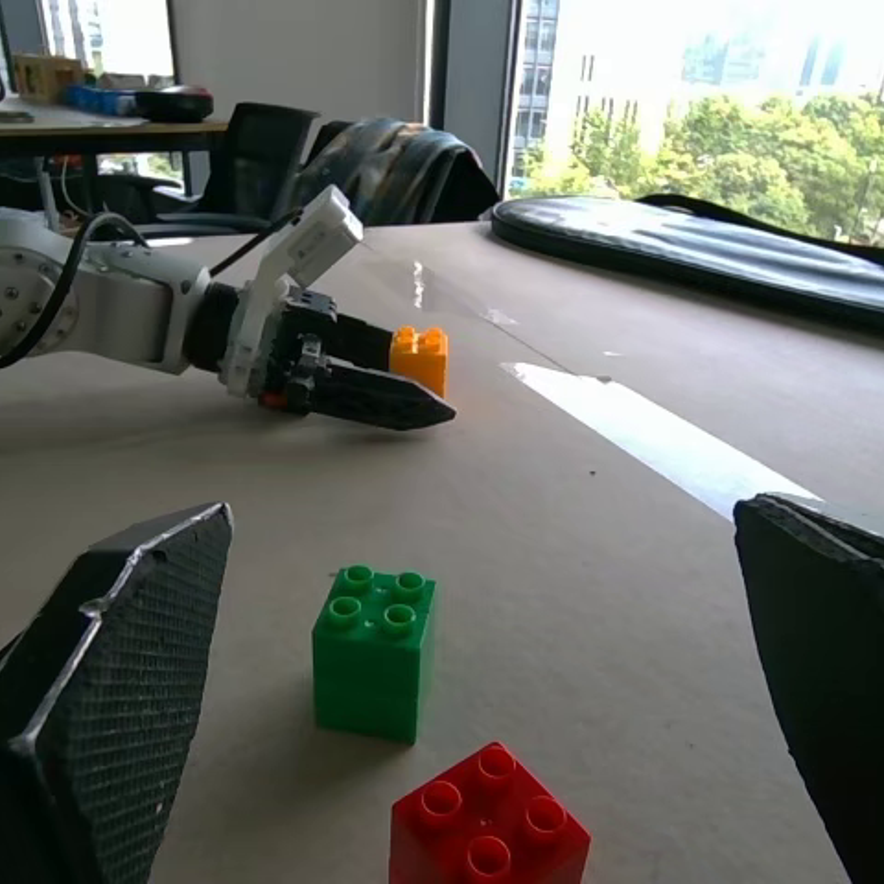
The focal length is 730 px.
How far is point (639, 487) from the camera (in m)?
0.34
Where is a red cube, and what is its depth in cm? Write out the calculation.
Location: (481, 824)
Endpoints: (393, 813), (568, 813)
Size in the image = 568 - 393 = 175 px
Real size ≈ 3.7 cm
Depth = focal length * real size / size in the image = 730 * 3.7 / 175 = 15.4 cm
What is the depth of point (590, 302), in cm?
59.2
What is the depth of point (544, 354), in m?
0.48
